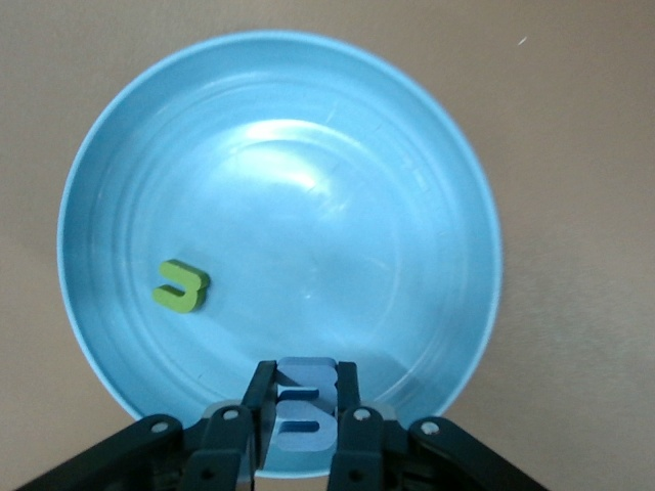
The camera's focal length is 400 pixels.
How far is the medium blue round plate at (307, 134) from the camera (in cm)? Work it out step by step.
Physical size: about 19.3 cm
Opposite edges: (58, 227), (498, 229)
Apparent size = sqrt((498 - 58)^2 + (229 - 227)^2) = 440 px
Distance from the camera = focal length * physical size / apparent size = 400 * 19.3 / 440 = 17.5 cm
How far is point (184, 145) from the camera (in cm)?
18.6
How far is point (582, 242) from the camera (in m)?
0.18
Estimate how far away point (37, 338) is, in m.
0.22
